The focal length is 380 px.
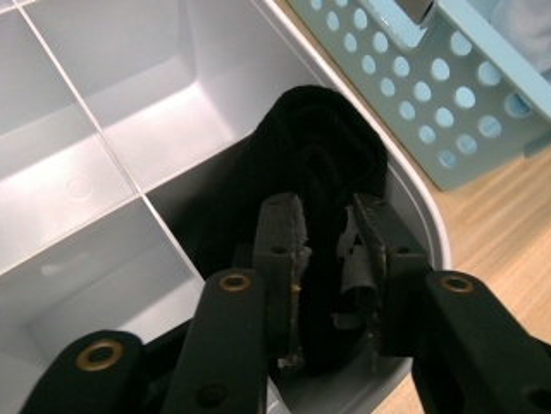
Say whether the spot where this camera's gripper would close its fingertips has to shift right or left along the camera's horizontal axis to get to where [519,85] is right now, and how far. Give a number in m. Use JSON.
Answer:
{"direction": "right", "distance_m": 0.062}

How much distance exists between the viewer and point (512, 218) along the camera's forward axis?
193 millimetres

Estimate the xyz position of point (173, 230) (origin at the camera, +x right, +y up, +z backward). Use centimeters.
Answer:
(-4.1, -0.9, -15.2)

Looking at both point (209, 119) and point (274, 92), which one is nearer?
point (274, 92)

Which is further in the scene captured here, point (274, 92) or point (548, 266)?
point (548, 266)

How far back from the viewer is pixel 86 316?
0.15 m

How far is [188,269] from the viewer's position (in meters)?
0.15

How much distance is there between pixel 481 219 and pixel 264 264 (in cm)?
15.9

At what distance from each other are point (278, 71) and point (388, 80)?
73mm

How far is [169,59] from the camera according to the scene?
186mm

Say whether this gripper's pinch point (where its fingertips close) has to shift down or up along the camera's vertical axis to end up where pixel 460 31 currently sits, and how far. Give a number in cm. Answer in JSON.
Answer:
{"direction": "up", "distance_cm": 6.4}

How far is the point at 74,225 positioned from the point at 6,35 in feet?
0.24

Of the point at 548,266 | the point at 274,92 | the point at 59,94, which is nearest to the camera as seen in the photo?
the point at 274,92

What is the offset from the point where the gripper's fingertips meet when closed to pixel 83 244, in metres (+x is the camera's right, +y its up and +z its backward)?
(-0.073, -0.004, -0.003)

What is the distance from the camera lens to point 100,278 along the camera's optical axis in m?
0.15

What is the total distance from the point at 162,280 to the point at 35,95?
0.09 meters

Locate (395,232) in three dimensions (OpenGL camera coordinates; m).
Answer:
(0.026, -0.005, -0.081)

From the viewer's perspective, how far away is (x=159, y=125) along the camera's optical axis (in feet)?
0.59

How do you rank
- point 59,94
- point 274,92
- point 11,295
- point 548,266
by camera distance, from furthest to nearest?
point 548,266
point 59,94
point 274,92
point 11,295

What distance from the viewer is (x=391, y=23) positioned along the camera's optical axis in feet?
0.51

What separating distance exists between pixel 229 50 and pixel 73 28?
5.9 centimetres

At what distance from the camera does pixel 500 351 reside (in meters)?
0.05

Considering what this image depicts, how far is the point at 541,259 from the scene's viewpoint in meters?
0.19

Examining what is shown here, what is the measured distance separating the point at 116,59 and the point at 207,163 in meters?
0.09

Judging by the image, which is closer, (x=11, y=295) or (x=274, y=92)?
(x=11, y=295)

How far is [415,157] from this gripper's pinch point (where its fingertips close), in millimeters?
104

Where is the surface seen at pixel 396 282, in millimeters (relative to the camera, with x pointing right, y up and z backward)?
(24, -15, -73)
